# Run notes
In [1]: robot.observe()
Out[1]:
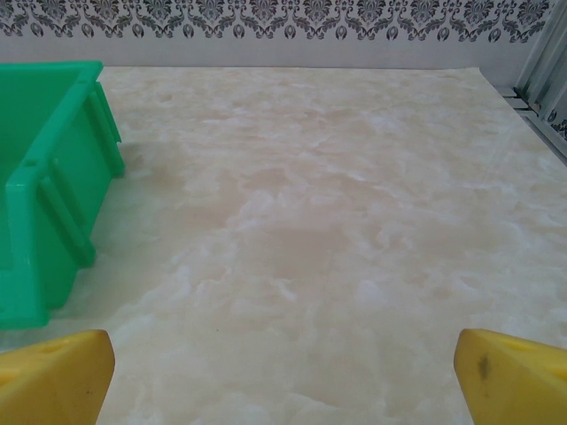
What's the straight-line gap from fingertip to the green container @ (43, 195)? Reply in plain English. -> Straight-line range from the fingertips to the green container @ (43, 195): 5.6 inches.
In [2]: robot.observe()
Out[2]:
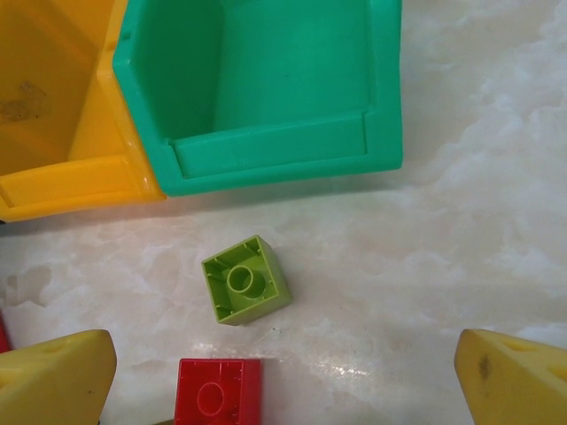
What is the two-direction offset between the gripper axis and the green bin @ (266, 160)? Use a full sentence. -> You point straight at the green bin @ (266, 160) after moving 0.3 inches to the left and 1.0 inches up.
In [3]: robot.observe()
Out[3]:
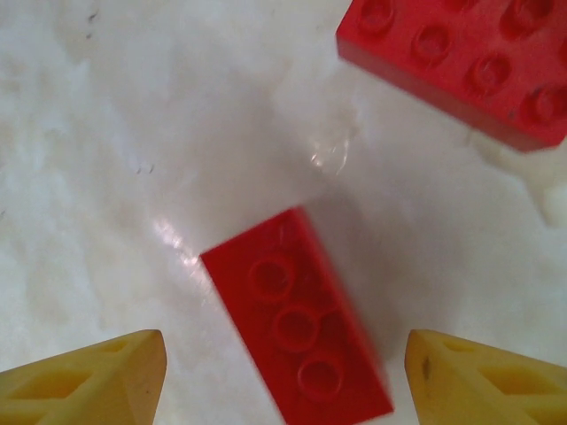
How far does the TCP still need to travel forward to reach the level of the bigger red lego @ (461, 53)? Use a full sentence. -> The approach-axis offset between the TCP and the bigger red lego @ (461, 53) is 1.1 inches.
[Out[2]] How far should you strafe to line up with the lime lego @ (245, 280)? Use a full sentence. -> The lateral shift required before the jaws line up with the lime lego @ (245, 280) is 0.7 inches to the left.
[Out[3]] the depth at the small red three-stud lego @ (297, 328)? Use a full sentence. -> The camera's distance to the small red three-stud lego @ (297, 328) comes out to 3.9 inches.
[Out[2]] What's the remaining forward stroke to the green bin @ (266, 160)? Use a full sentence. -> The remaining forward travel before the fingers are even with the green bin @ (266, 160) is 3.6 inches.
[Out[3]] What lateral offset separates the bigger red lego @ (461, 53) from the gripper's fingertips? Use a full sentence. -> Seen from the wrist camera, the bigger red lego @ (461, 53) is offset from the fingertips by 1.7 inches to the right.
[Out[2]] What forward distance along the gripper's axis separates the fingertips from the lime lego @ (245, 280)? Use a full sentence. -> Along the gripper's pointing direction, the lime lego @ (245, 280) lies ahead of the fingertips by 2.9 inches.
